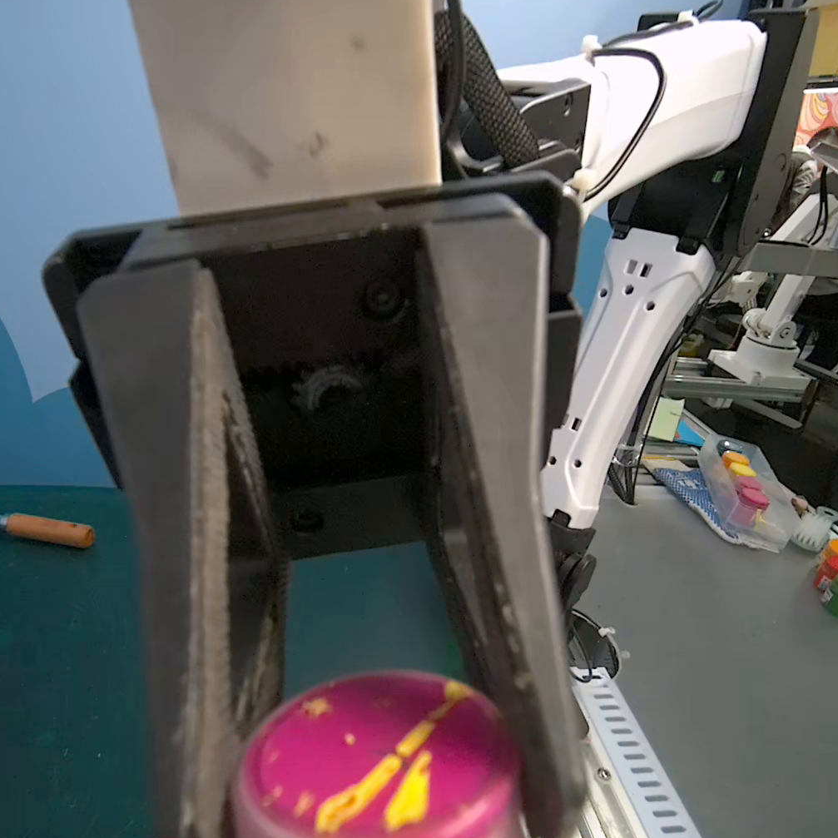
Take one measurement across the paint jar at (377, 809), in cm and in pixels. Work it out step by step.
Real size ≈ 3.0 cm
Edges: (232, 809), (518, 809)
Size in pixels = 518 - 232 = 286 px
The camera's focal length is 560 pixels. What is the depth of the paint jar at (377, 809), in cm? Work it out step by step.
Depth = focal length × real size / size in pixels = 560 × 3.0 / 286 = 5.9 cm
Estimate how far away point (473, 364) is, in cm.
7.3
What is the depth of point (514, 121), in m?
0.188
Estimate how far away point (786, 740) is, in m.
0.471
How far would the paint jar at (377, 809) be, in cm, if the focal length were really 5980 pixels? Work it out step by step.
Depth = focal length × real size / size in pixels = 5980 × 3.0 / 286 = 62.7 cm
